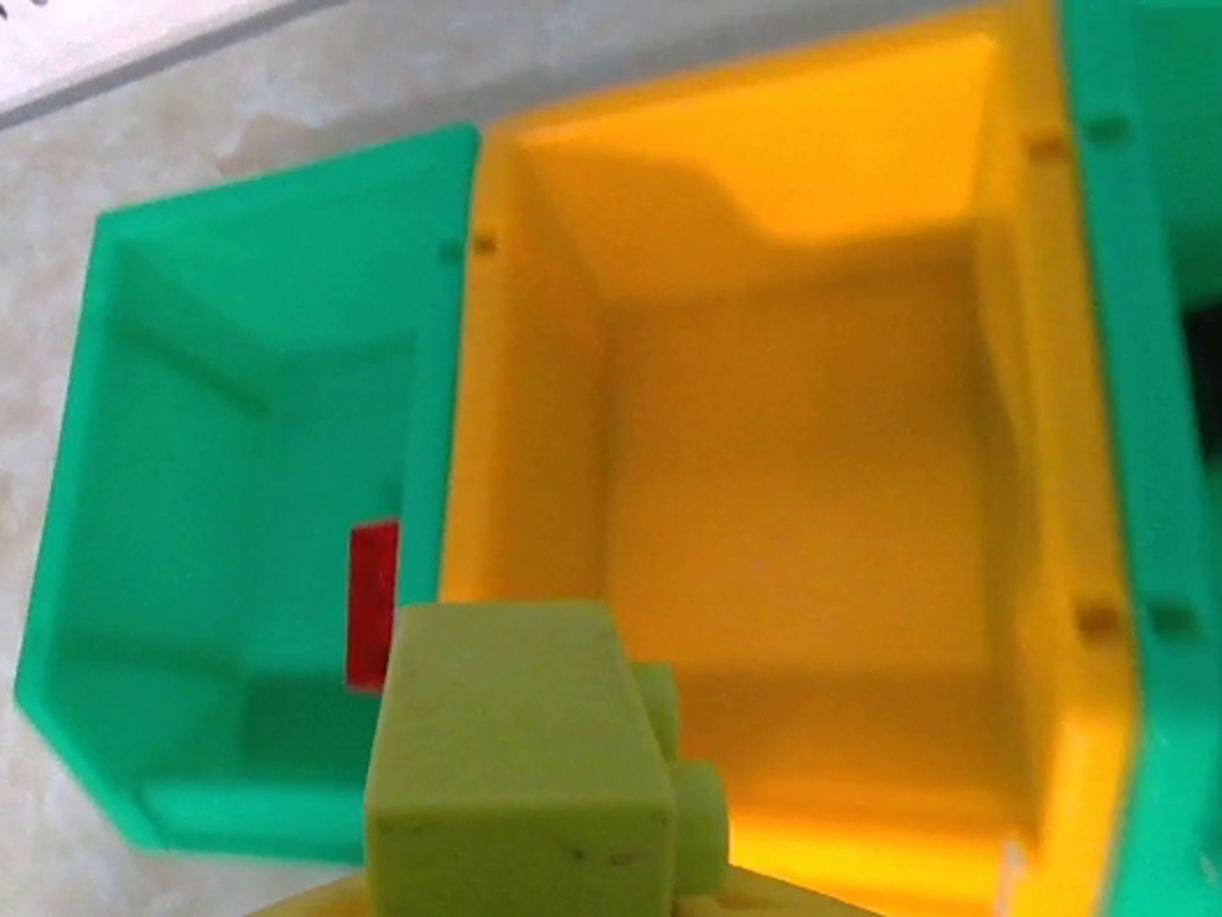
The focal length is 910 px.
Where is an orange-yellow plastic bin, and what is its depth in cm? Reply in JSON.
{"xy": [781, 413], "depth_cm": 25.0}
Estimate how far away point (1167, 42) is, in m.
0.172
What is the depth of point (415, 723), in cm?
6.1
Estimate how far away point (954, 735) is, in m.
0.216
